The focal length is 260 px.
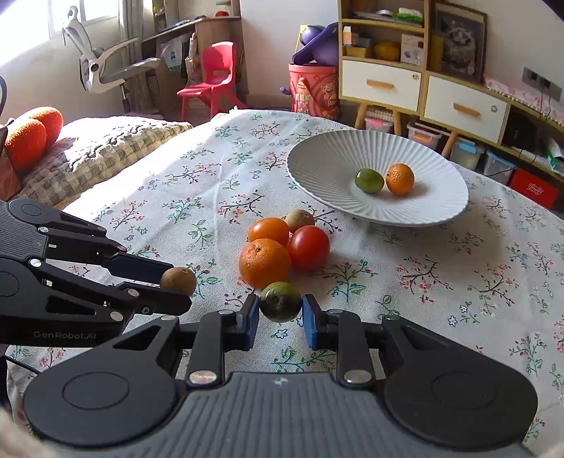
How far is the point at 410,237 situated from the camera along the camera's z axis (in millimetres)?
237

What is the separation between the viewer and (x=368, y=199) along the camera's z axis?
27.6 cm

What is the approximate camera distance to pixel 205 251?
0.238 metres

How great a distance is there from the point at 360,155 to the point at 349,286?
0.198 m

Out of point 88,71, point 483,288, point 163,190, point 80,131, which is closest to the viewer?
point 483,288

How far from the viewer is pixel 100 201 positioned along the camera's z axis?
310 mm

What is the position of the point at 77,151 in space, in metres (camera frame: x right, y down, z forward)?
(-0.363, -0.158, 0.346)

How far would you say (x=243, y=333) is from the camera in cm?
9.3

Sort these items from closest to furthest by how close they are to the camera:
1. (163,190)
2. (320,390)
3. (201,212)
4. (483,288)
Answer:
(320,390)
(483,288)
(201,212)
(163,190)

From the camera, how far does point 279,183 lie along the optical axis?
0.308 meters

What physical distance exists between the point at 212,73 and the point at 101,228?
1.530m

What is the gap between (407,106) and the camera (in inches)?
36.06

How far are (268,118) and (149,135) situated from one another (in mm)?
232

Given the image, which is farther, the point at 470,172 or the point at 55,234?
the point at 470,172

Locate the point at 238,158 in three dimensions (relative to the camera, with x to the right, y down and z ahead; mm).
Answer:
(-60, -117, 364)

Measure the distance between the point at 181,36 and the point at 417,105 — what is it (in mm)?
1515

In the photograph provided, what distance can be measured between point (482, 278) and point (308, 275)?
172 mm

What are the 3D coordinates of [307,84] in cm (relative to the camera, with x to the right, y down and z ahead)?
(13.3, -73.9, 109.3)

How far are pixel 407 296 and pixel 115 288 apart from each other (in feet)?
0.675

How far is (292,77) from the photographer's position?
3.682ft

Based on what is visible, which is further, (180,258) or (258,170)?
(258,170)

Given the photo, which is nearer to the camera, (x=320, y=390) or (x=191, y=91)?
(x=320, y=390)

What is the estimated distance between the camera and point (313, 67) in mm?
1022
